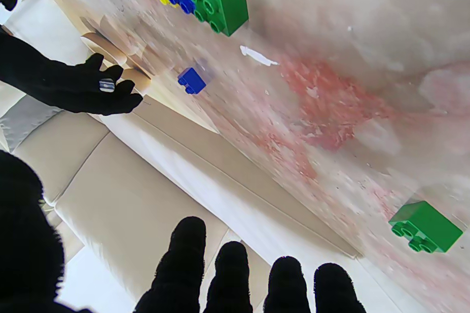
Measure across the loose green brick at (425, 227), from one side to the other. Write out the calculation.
Real size ≈ 3.5 cm
Edge pixels: (409, 246), (439, 211)
Apparent size = √((439 − 409)² + (246 − 211)²) = 46 px
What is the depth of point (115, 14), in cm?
43.9
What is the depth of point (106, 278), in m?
0.532
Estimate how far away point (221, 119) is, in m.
0.450
